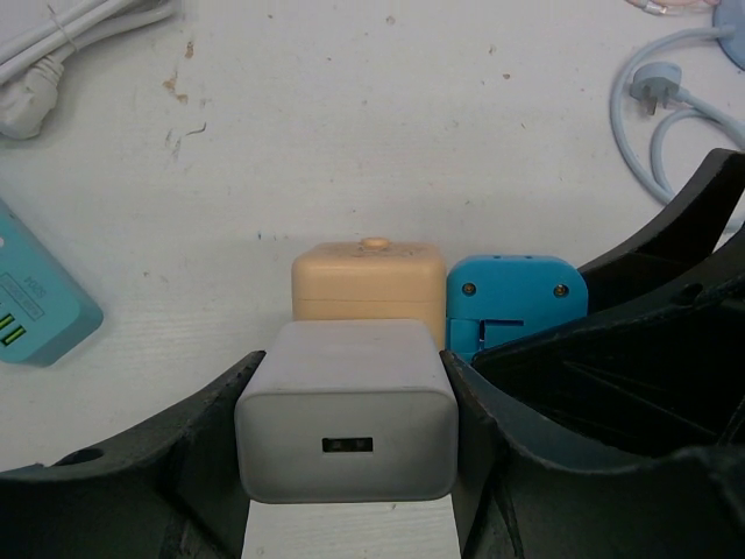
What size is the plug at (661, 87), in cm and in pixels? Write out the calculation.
Physical size ≈ 3.8 cm
Edge pixels: (641, 67), (672, 98)
Size in pixels = sqrt((672 - 641)^2 + (98 - 67)^2) = 44 px
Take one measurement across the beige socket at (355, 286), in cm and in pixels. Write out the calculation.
Physical size ≈ 5.5 cm
Edge pixels: (292, 279), (444, 297)
Size in pixels = sqrt((444 - 292)^2 + (297 - 279)^2) = 153 px
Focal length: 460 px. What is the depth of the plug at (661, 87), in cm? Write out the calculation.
Distance = focal length * physical size / size in pixels = 460 * 3.8 / 44 = 39.7 cm
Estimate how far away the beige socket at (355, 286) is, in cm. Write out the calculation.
Distance = focal length * physical size / size in pixels = 460 * 5.5 / 153 = 16.5 cm
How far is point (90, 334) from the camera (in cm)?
28.2
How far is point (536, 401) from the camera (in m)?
0.169
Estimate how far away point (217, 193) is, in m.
0.317
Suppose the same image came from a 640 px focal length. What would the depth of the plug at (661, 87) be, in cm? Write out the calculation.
Distance = focal length * physical size / size in pixels = 640 * 3.8 / 44 = 55.3 cm
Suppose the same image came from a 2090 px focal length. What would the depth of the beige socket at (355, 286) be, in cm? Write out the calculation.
Distance = focal length * physical size / size in pixels = 2090 * 5.5 / 153 = 75.1 cm
